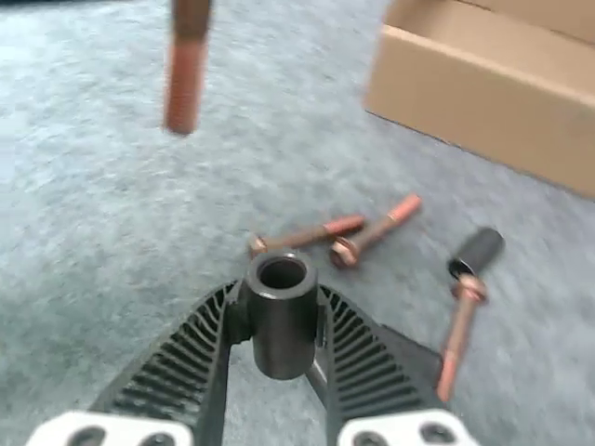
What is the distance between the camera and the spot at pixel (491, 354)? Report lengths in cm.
23.2
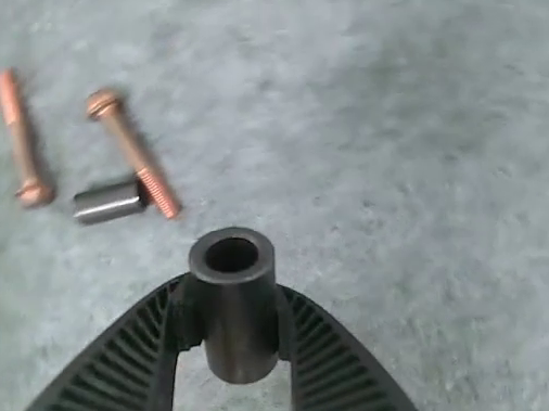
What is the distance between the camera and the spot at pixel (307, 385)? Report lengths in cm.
9.3
